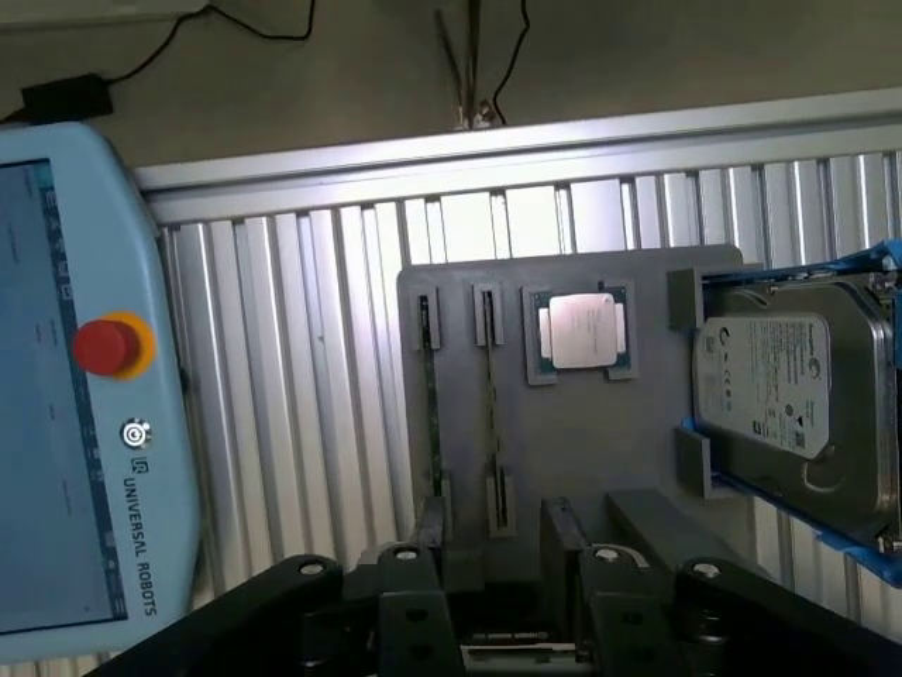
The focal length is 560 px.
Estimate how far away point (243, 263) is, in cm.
34.4
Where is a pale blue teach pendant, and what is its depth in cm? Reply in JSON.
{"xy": [72, 423], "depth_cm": 30.8}
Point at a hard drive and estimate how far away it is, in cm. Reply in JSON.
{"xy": [789, 388], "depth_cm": 23.4}
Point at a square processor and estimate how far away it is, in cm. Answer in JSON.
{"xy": [585, 327], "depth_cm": 31.7}
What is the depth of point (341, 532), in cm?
34.5
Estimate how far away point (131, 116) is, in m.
1.16
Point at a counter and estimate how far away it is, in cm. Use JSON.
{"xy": [324, 354], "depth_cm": 34.3}
